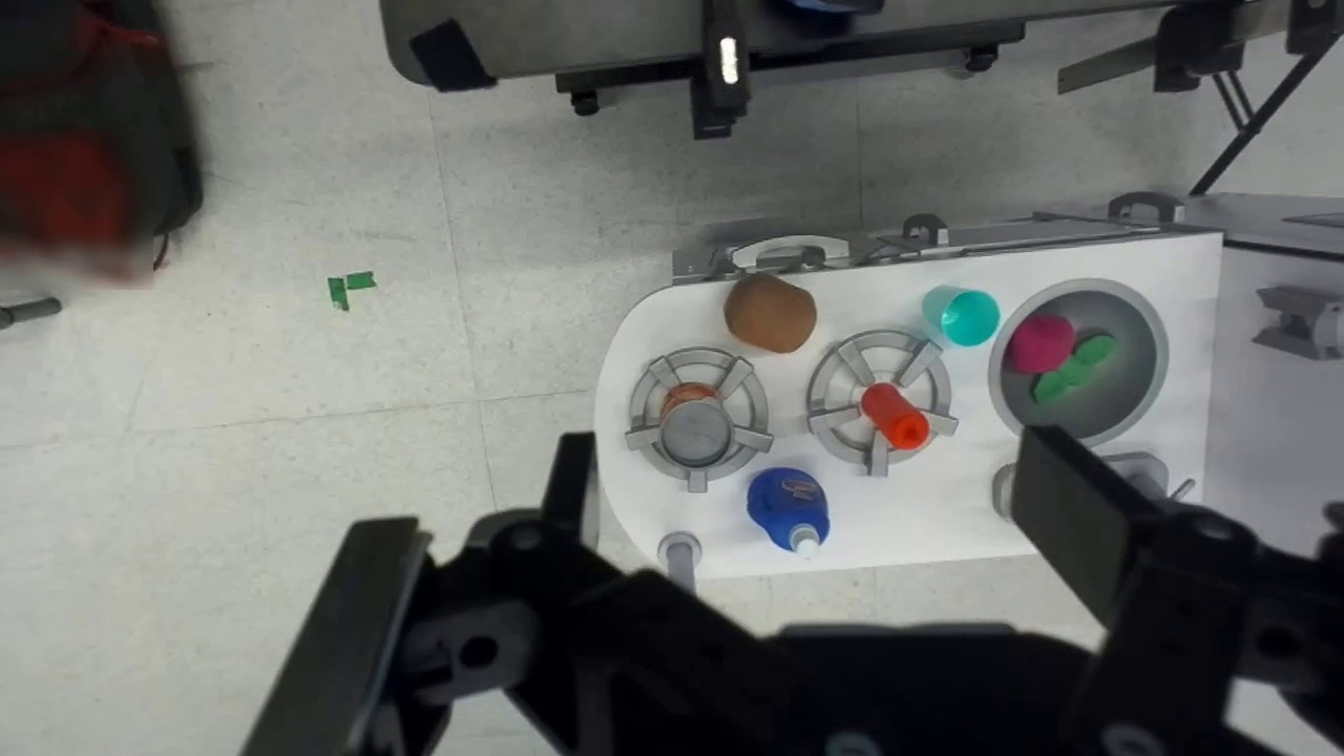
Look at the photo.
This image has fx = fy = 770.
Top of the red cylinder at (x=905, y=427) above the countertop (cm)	9.8
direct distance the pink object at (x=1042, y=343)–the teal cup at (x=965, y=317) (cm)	11.9
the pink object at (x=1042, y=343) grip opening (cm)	6.5
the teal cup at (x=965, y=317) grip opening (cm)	6.2
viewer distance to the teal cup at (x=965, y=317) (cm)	66.7
